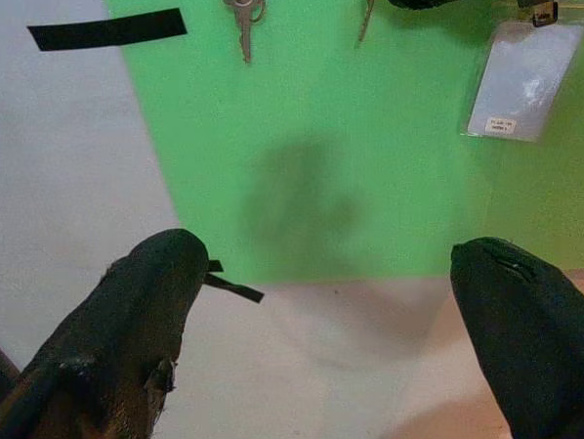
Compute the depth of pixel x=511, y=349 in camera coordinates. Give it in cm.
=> 7.4 centimetres.
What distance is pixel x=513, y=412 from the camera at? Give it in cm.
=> 7.1 centimetres.
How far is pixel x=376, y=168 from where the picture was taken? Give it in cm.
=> 31.8 centimetres.
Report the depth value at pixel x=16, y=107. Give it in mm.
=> 300 millimetres.
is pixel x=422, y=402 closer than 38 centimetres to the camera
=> No.
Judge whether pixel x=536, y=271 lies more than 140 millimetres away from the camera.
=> No.
